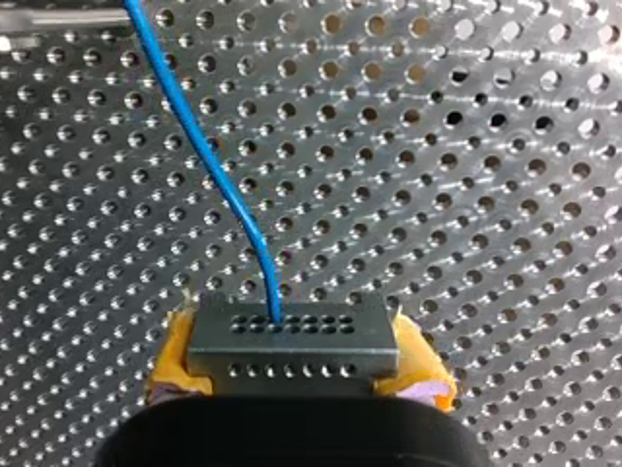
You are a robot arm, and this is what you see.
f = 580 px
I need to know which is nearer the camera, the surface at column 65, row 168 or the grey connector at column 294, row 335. The grey connector at column 294, row 335 is closer to the camera.
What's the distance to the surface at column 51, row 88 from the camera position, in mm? 304 millimeters or so.
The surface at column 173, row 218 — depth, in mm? 322 millimeters, roughly.
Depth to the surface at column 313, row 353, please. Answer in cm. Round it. Its depth is about 11 centimeters.
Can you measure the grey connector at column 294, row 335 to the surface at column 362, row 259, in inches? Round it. Straight line: 8 inches.
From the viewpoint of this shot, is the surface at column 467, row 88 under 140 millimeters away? no
